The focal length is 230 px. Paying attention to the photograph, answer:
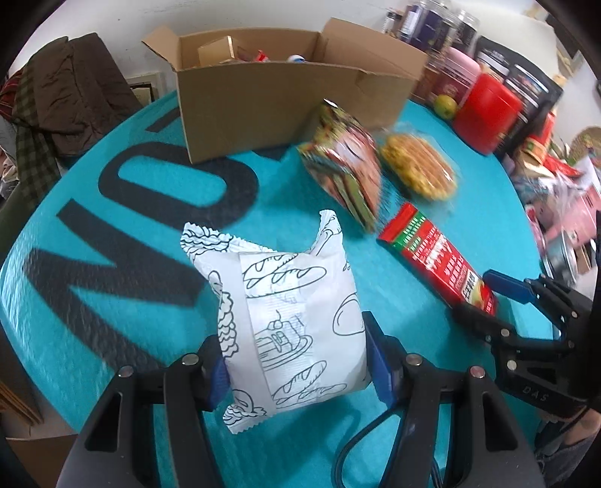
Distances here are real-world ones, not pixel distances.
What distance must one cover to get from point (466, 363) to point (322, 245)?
15.0 centimetres

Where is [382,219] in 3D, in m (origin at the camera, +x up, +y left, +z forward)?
(0.028, -0.067, 0.176)

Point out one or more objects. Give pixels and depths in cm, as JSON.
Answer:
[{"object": "open cardboard box", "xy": [278, 101], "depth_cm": 14.9}, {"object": "white bread packet", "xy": [289, 312], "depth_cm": 7.9}, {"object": "teal mat", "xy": [113, 300], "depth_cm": 11.0}]

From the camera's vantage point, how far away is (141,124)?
194 millimetres

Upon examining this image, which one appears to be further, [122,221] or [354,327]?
[122,221]

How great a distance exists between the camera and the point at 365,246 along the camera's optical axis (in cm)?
16.1

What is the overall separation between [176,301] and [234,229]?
6.1cm

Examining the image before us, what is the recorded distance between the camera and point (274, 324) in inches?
3.04

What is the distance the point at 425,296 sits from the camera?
0.491ft

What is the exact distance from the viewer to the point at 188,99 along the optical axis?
0.392 ft

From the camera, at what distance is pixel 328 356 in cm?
8.0

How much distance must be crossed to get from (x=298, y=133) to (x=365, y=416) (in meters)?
0.224

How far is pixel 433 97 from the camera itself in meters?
0.338

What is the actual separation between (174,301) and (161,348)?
30 millimetres

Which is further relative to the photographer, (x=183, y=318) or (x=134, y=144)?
(x=134, y=144)

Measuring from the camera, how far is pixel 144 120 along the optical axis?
0.199 m

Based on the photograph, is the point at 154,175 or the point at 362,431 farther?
the point at 154,175

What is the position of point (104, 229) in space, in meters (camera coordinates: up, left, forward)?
(0.019, 0.151, 0.131)
